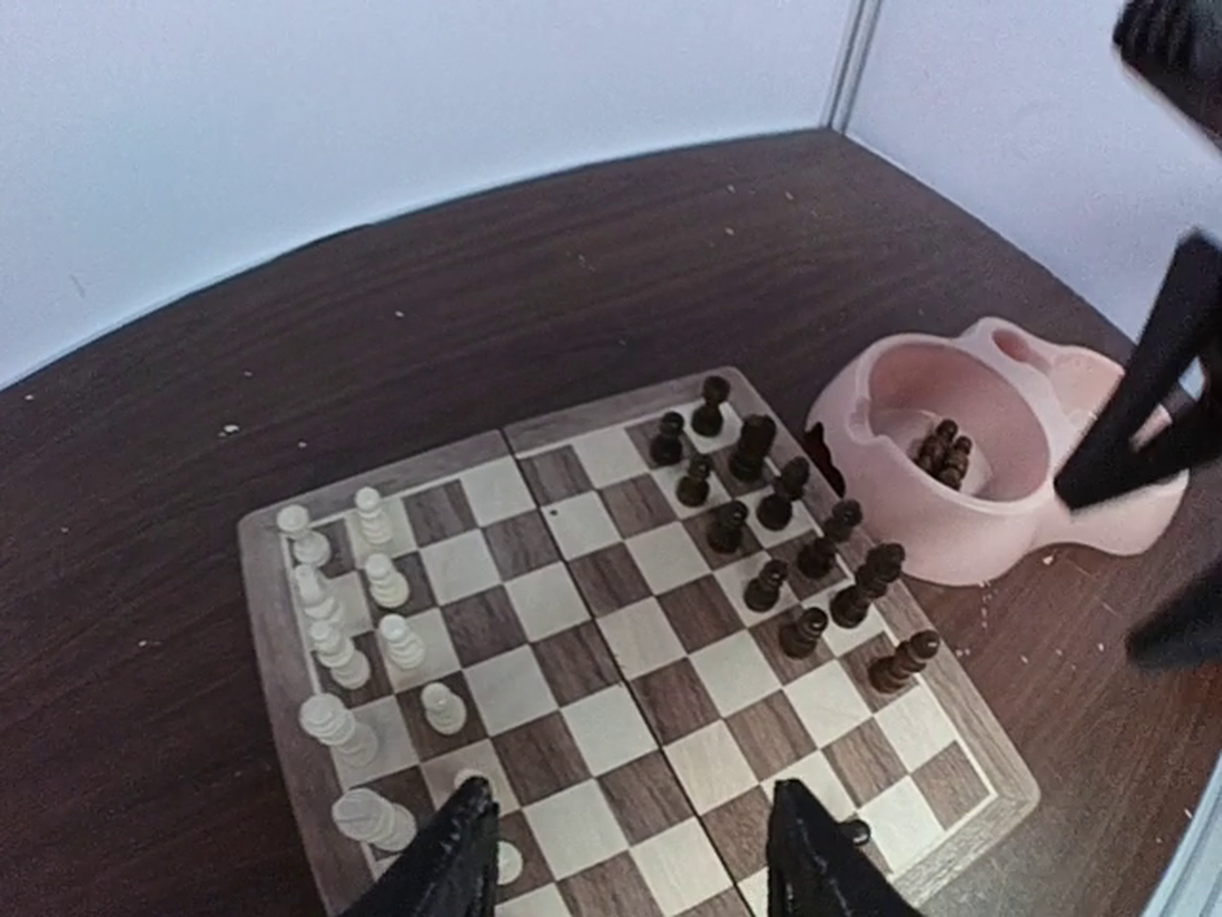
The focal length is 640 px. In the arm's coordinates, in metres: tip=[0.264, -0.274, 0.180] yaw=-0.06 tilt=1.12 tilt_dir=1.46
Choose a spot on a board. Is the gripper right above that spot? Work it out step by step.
Board: at (638, 705)
Where the gripper would land: (597, 875)
Offset right in the image ~ 0.015 m
Offset up in the image ~ 0.068 m
Image right, in the arm's axes = (cos(yaw), sin(yaw)) = (cos(-0.06), sin(-0.06)) = (0.998, -0.060)
Image up, in the arm's axes = (-sin(yaw), cos(yaw)) = (0.060, 0.998)
Move = offset right * image right + offset up * image up = 0.015 * (0.998, -0.060) + 0.068 * (0.060, 0.998) = (0.019, 0.067) m
Goal = tip + move = (0.264, -0.274) + (0.019, 0.067) = (0.283, -0.207) m
Length of the move = sqrt(0.019**2 + 0.067**2) = 0.070 m
Lined up (within 0.02 m)? 0.070 >= 0.02, so no
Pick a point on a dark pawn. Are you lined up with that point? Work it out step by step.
Dark pawn: at (707, 419)
Where the gripper would land: (597, 875)
Offset right in the image ~ 0.049 m
Offset up in the image ~ 0.214 m
Image right, in the arm's axes = (cos(yaw), sin(yaw)) = (cos(-0.06), sin(-0.06)) = (0.998, -0.060)
Image up, in the arm's axes = (-sin(yaw), cos(yaw)) = (0.060, 0.998)
Move = offset right * image right + offset up * image up = 0.049 * (0.998, -0.060) + 0.214 * (0.060, 0.998) = (0.062, 0.211) m
Goal = tip + move = (0.264, -0.274) + (0.062, 0.211) = (0.326, -0.063) m
Length of the move = sqrt(0.062**2 + 0.211**2) = 0.220 m
Lined up (within 0.02 m)? 0.220 >= 0.02, so no
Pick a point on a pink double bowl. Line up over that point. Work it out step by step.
Pink double bowl: at (1020, 392)
Where the gripper would land: (597, 875)
Offset right in the image ~ 0.253 m
Offset up in the image ~ 0.248 m
Image right, in the arm's axes = (cos(yaw), sin(yaw)) = (cos(-0.06), sin(-0.06)) = (0.998, -0.060)
Image up, in the arm's axes = (-sin(yaw), cos(yaw)) = (0.060, 0.998)
Move = offset right * image right + offset up * image up = 0.253 * (0.998, -0.060) + 0.248 * (0.060, 0.998) = (0.267, 0.232) m
Goal = tip + move = (0.264, -0.274) + (0.267, 0.232) = (0.531, -0.042) m
Length of the move = sqrt(0.267**2 + 0.232**2) = 0.354 m
Lined up to begin with (within 0.02 m)? 0.354 >= 0.02, so no
